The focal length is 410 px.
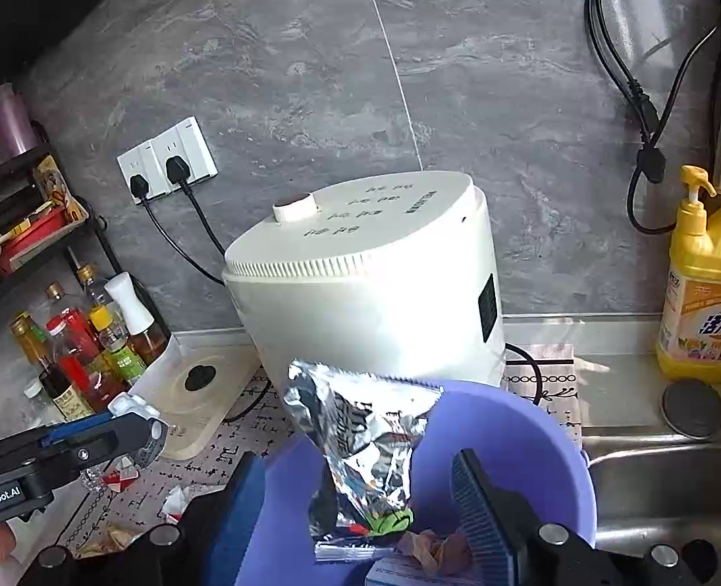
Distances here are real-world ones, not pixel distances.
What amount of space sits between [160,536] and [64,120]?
73.4 cm

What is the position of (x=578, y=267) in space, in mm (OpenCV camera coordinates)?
(248, -36, 416)

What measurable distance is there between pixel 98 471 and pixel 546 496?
22.55 inches

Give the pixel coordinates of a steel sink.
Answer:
(716, 559)

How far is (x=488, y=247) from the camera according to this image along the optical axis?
30.7 cm

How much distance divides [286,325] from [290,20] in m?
0.339

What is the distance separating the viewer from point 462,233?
0.262m

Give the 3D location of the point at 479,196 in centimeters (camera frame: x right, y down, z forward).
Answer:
(9.2, -7.7, 30.3)

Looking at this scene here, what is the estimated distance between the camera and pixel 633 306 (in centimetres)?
41.0

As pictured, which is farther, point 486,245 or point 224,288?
point 224,288

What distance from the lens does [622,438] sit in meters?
0.330

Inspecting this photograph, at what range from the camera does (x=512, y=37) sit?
0.315 meters

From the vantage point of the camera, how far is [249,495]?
0.305ft

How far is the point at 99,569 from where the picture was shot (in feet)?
0.178

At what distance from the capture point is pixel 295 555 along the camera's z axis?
8.69 inches

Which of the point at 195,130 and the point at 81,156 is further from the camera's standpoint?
the point at 81,156

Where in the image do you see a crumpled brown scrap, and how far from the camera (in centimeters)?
[436, 548], 22.7 centimeters

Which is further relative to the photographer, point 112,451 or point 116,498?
point 116,498

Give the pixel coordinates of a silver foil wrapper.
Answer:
[365, 447]

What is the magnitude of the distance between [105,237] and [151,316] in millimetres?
167

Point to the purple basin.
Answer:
[552,447]
